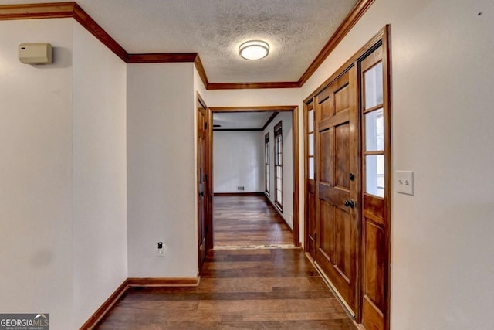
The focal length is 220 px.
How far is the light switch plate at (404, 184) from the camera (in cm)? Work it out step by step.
Opposite edges: (404, 170), (404, 194)
True size: about 13.1 cm
Size in pixels = 194 - 170 = 24 px
Distance = focal length * true size / size in pixels = 220 * 13.1 / 24 = 120.1 cm
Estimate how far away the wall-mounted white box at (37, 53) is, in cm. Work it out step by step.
Opposite edges: (18, 53), (52, 53)
True size: about 23.1 cm
Size in pixels = 52 - 18 = 34 px
Distance = focal length * true size / size in pixels = 220 * 23.1 / 34 = 149.5 cm
